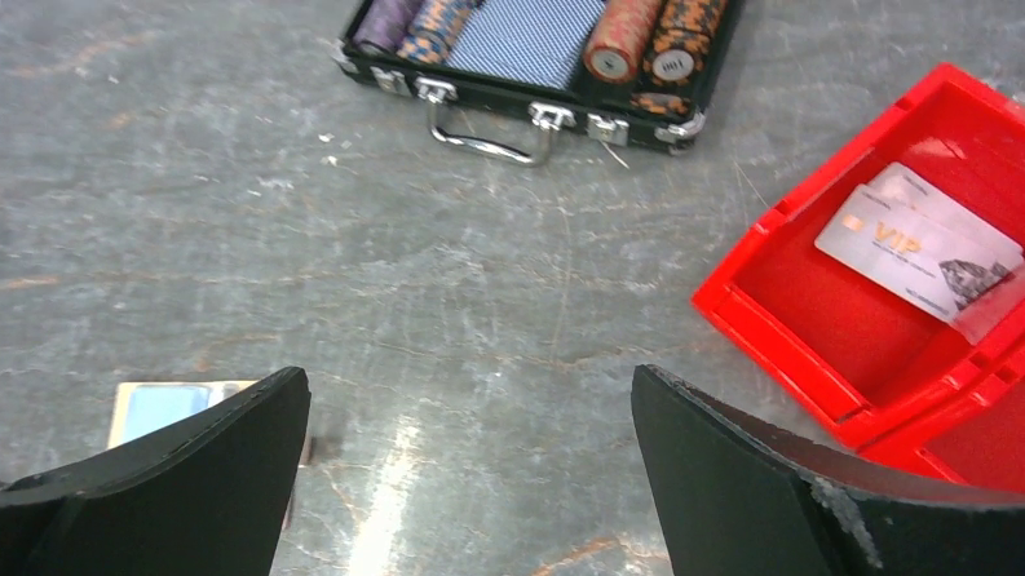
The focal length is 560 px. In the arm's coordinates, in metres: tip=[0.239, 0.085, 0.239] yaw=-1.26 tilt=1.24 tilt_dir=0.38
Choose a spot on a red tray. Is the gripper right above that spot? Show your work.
Red tray: pixel (866, 358)
Spot straight below the gripper: (550, 455)
Gap right in the image ≈ 0.194 m
Gap up in the image ≈ 0.052 m
Image right, in the arm's axes = (cos(yaw), sin(yaw)) = (cos(-1.26), sin(-1.26)) = (0.306, -0.952)
Image up, in the arm's axes = (-sin(yaw), cos(yaw)) = (0.952, 0.306)
Move = gap right * image right + gap up * image up = 0.194 * (0.306, -0.952) + 0.052 * (0.952, 0.306) = (0.109, -0.169) m
Goal = tip + move = (0.239, 0.085) + (0.109, -0.169) = (0.348, -0.084) m
Length of the move = sqrt(0.109^2 + (-0.169)^2) = 0.201 m
Lined up (within 0.02 m)? 0.201 >= 0.02, so no
